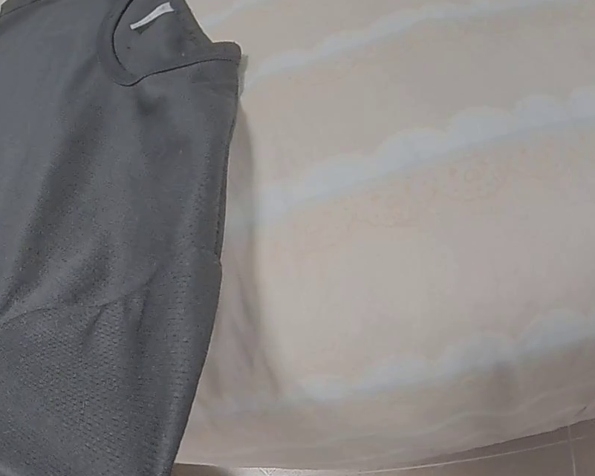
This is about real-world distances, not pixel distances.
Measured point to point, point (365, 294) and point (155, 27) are 222 millimeters apart.
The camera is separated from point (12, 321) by 140 millimeters.
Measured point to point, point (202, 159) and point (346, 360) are 94 millimeters apart.
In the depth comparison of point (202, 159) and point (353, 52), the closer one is point (202, 159).
